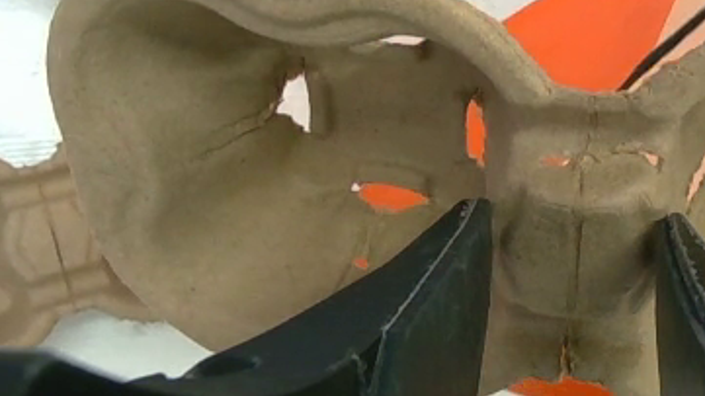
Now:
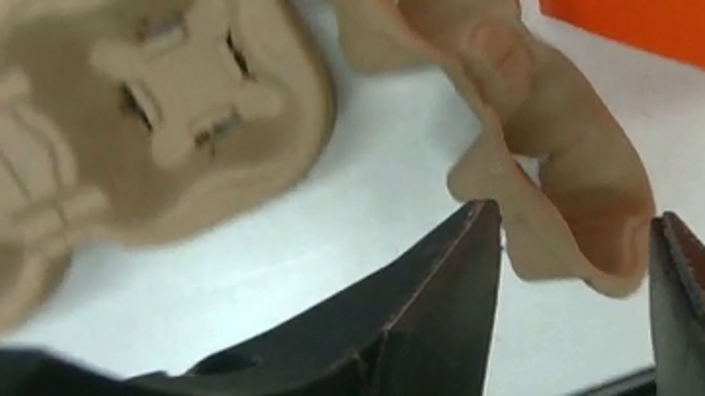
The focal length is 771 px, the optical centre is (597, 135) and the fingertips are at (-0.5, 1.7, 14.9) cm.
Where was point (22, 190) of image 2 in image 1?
[58, 260]
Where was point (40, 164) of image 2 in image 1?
[80, 244]
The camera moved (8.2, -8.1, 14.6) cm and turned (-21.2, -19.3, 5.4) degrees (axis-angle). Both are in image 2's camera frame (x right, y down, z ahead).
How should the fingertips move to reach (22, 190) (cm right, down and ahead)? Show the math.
In image 1: (58, 260)
Lens distortion: small
With the camera's turn undone = (58, 260) rotated by (21.2, 19.3, -5.4) degrees = (381, 4)
Parallax in x = 381 − 22 = 359 px
Pixels from centre = 381 − 597 = -216 px
Depth = (focal length × move right − pixels from centre × move ahead) ÷ parallax = (771 × 8.2 − (-216) × 14.6) ÷ 359 = (6322.2 − (-3153.6)) ÷ 359 = 9475.8 ÷ 359 = 26.4 cm
Right of the camera ≈ -20.0 cm
Down from the camera ≈ 1.9 cm
From the fingertips = (right, down, depth) − fingertips = (-20.0, 1.9, 26.4) − (-0.5, 1.7, 14.9) = (-19.5, 0.2, 11.5) cm
Between the fingers? no
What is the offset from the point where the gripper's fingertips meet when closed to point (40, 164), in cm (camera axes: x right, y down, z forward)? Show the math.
In image 1: (80, 244)
Lens distortion: small
With the camera's turn undone = (80, 244) rotated by (21.2, 19.3, -5.4) degrees = (394, -11)
Parallax in x = 394 − 40 = 354 px
Pixels from centre = 394 − 597 = -203 px
Depth = (focal length × move right − pixels from centre × move ahead) ÷ parallax = (771 × 8.2 − (-203) × 14.6) ÷ 354 = (6322.2 − (-2963.8)) ÷ 354 = 9286 ÷ 354 = 26.2 cm
Right of the camera ≈ -19.2 cm
Down from the camera ≈ 1.0 cm
From the fingertips = (right, down, depth) − fingertips = (-19.2, 1.0, 26.2) − (-0.5, 1.7, 14.9) = (-18.7, -0.7, 11.3) cm
Between the fingers? no
